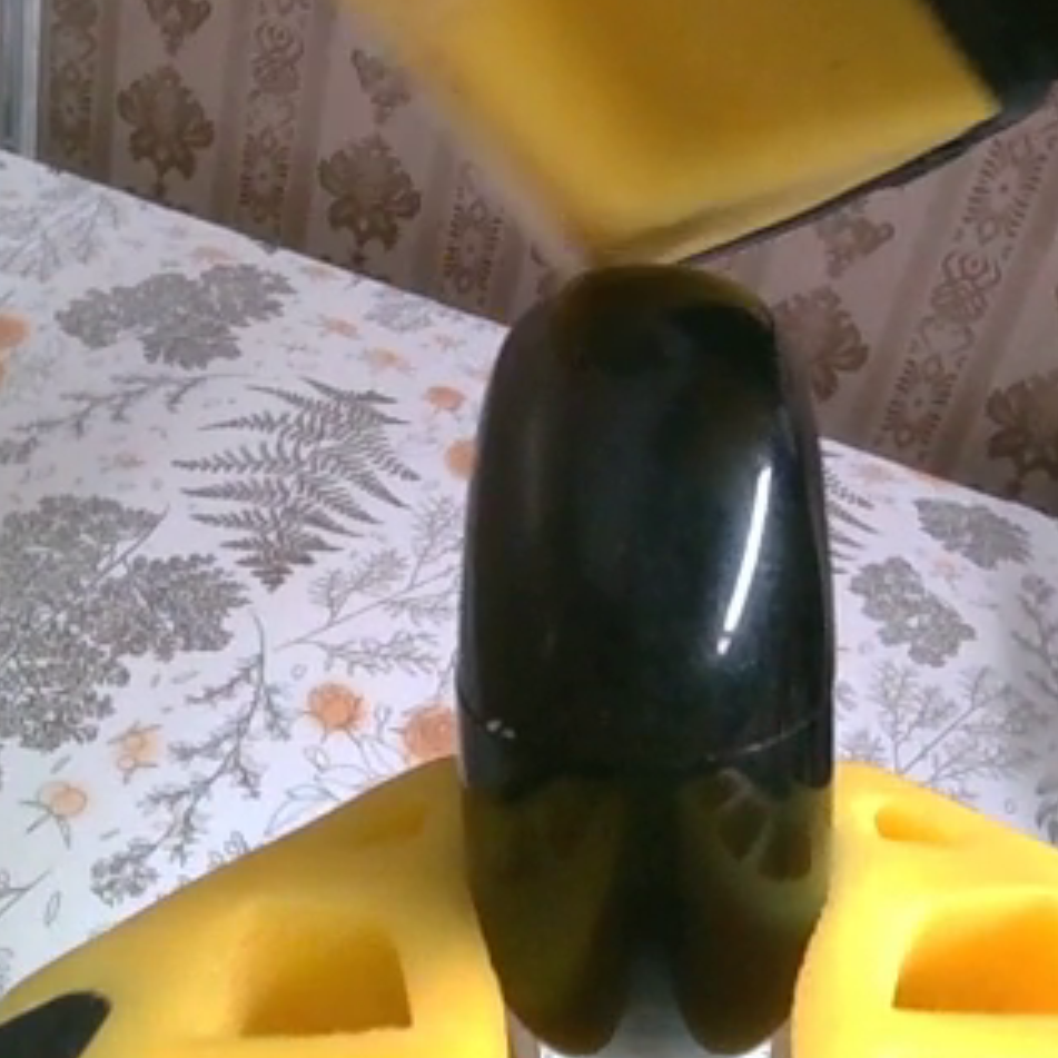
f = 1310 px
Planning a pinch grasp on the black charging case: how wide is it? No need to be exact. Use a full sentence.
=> Edge to edge, the black charging case spans 2 centimeters.
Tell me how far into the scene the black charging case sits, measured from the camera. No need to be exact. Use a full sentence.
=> The distance between the lens and the black charging case is 6 centimeters.
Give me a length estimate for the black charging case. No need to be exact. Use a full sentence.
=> The overall length of the black charging case works out to 4 centimeters.
